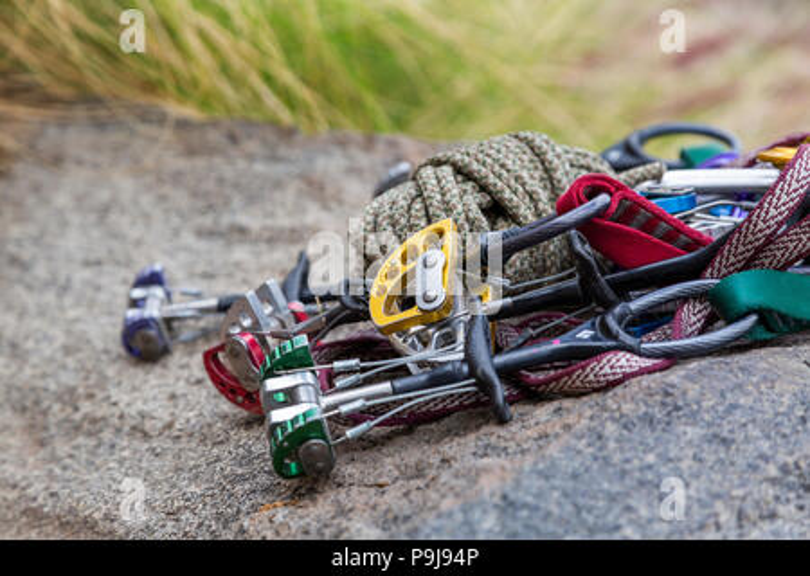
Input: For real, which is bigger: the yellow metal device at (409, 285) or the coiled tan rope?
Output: The coiled tan rope.
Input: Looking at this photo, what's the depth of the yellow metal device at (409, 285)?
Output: 45.1 centimeters.
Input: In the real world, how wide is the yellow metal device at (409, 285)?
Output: 3.3 centimeters.
